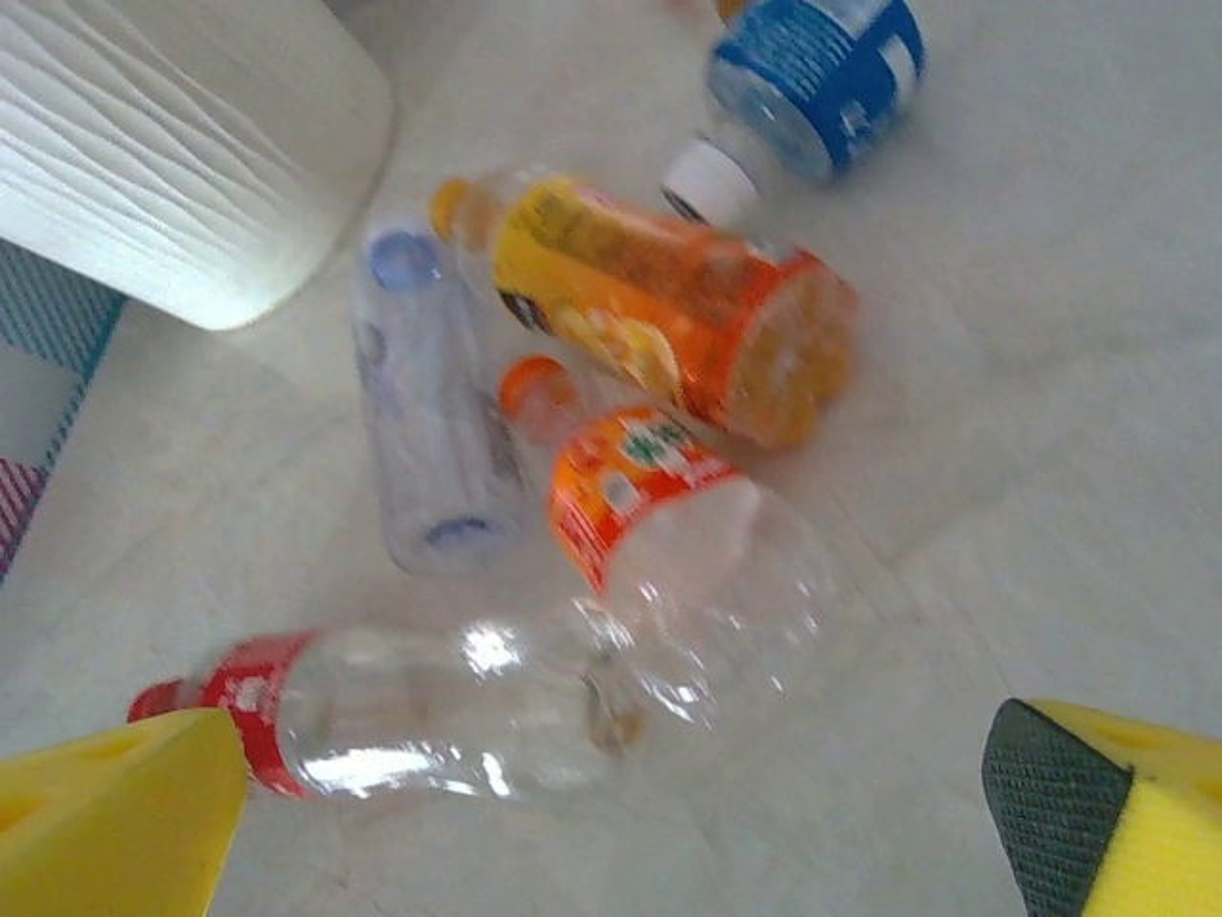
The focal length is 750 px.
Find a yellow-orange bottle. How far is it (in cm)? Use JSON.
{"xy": [732, 325], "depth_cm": 21.0}
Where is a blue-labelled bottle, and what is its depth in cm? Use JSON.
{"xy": [812, 77], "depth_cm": 23.9}
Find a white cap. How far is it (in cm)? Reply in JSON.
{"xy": [707, 186], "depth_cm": 26.1}
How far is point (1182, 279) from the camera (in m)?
0.210
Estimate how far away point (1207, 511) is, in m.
0.189
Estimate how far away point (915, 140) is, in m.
0.272
